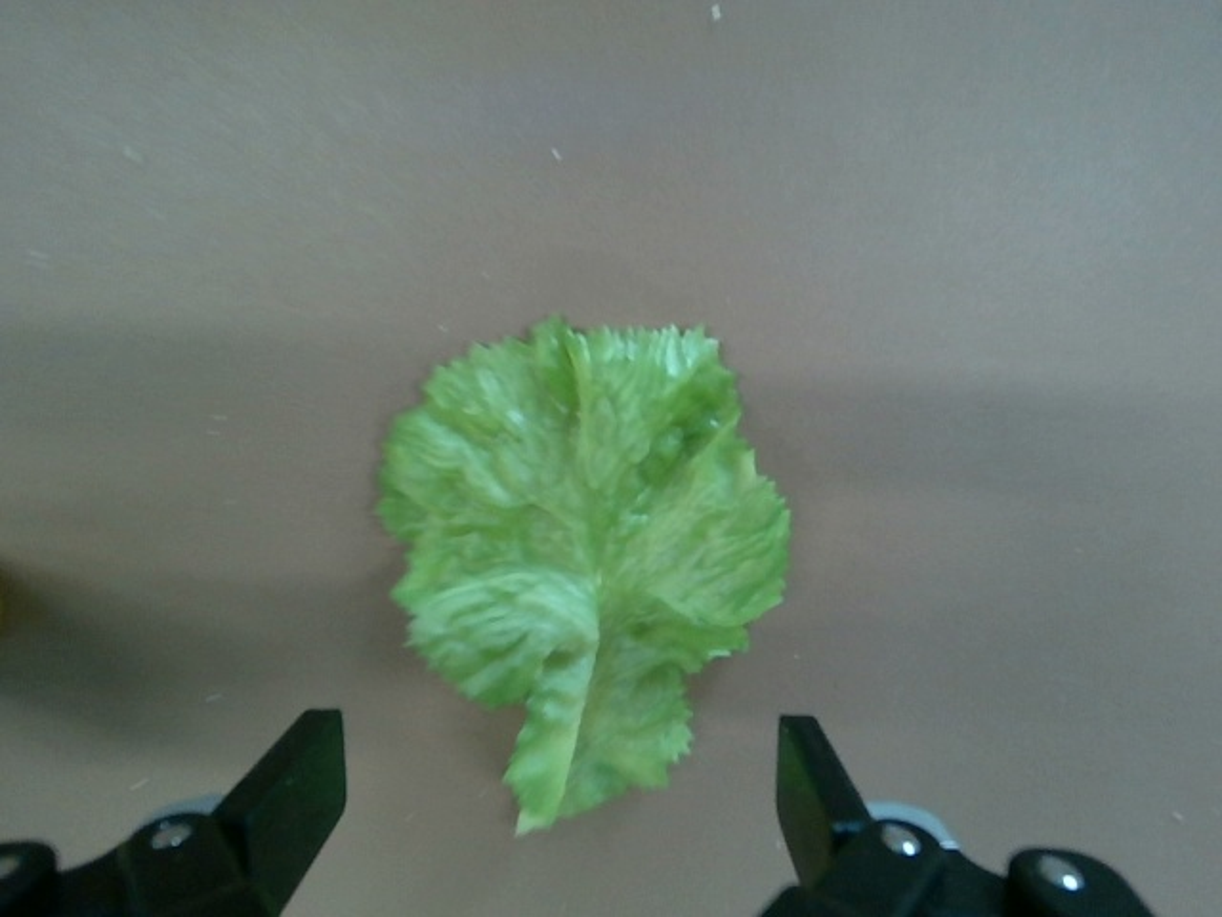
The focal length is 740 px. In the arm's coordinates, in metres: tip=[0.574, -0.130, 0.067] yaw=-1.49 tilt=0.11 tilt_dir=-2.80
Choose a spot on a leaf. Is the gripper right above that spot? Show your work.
Leaf: at (583, 554)
Where the gripper would land: (571, 628)
Error right in the picture ≈ 0.004 m
Error up in the picture ≈ 0.018 m
Picture right, in the arm's axes = (cos(yaw), sin(yaw)) = (cos(-1.49), sin(-1.49)) = (0.081, -0.997)
Picture up, in the arm's axes = (-sin(yaw), cos(yaw)) = (0.997, 0.081)
Move = error right × picture right + error up × picture up = 0.004 × (0.081, -0.997) + 0.018 × (0.997, 0.081) = (0.018, -0.003) m
Goal = tip + move = (0.574, -0.130) + (0.018, -0.003) = (0.592, -0.133) m
Distance to move = √(0.018² + (-0.003)²) = 0.018 m
Lined up (within 0.02 m)? 0.018 < 0.02, so yes
